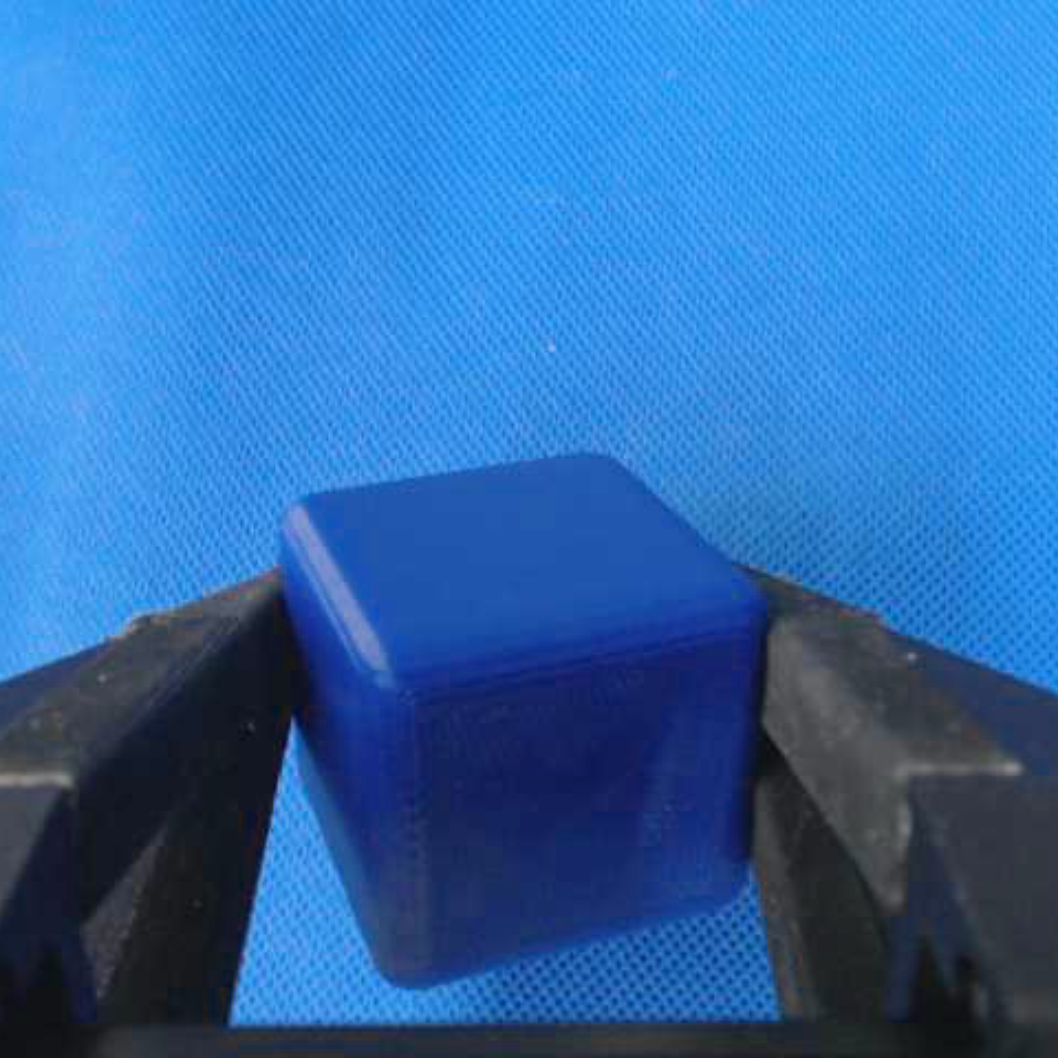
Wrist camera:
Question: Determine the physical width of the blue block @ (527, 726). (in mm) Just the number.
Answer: 45

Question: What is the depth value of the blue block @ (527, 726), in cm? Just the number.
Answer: 12.6

